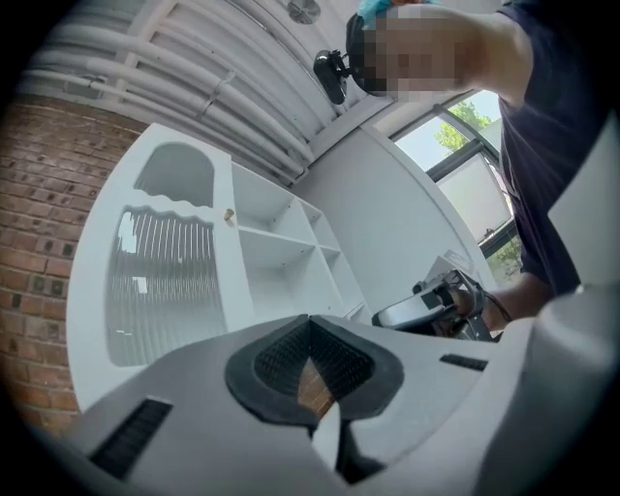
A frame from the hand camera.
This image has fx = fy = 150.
### distance camera pixel 219,217
About 30.2 centimetres from the camera.

### How far back from the knob @ 230,215 is pixel 226,155 along the optical axis?
12.1 centimetres behind.

### Quick one: depth of pixel 227,323?
Its depth is about 20.8 centimetres.

### Does pixel 421,305 or pixel 222,170 sit farther from the camera?
Pixel 222,170, by depth.

### Can you tell how far pixel 258,162 is from the camera?
Estimated at 117.9 centimetres.

### What's the depth of pixel 199,151 in this frame?
Somewhere near 34.3 centimetres.

